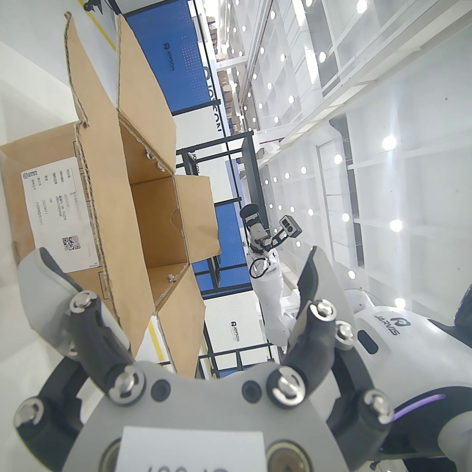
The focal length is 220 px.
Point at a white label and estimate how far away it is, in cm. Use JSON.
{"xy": [55, 210], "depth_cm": 24.3}
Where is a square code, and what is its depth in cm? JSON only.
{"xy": [71, 242], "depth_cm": 24.4}
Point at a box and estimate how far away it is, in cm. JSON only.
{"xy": [113, 214], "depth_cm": 14.1}
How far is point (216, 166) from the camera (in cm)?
312.0
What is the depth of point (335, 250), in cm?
548.5
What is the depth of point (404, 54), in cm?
309.1
